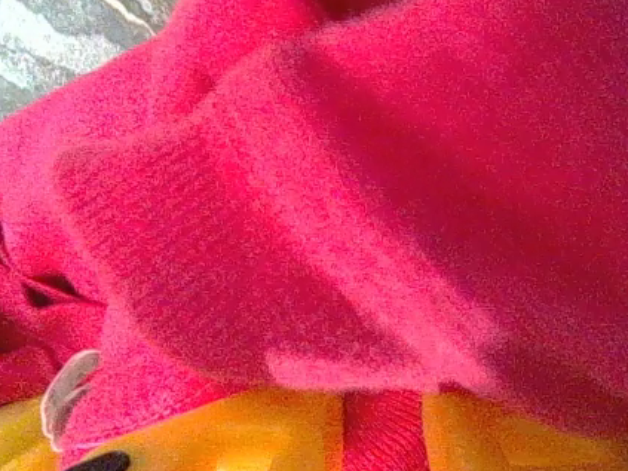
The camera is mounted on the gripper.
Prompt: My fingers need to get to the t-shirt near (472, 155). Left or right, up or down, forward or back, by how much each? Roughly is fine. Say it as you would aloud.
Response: right: one centimetre, up: five centimetres and back: one centimetre

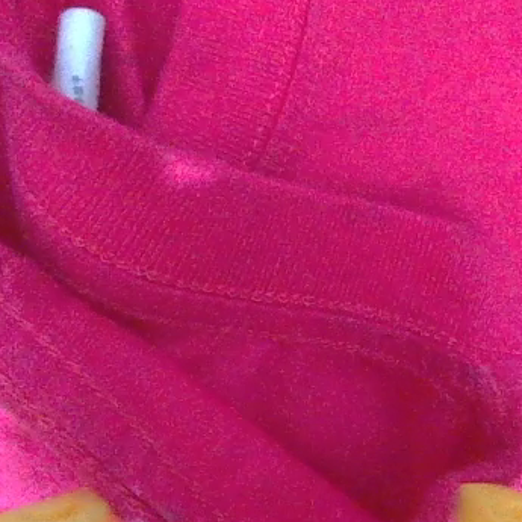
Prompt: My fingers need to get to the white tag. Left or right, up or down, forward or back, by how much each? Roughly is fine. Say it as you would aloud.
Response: left: four centimetres, up: seven centimetres and forward: four centimetres

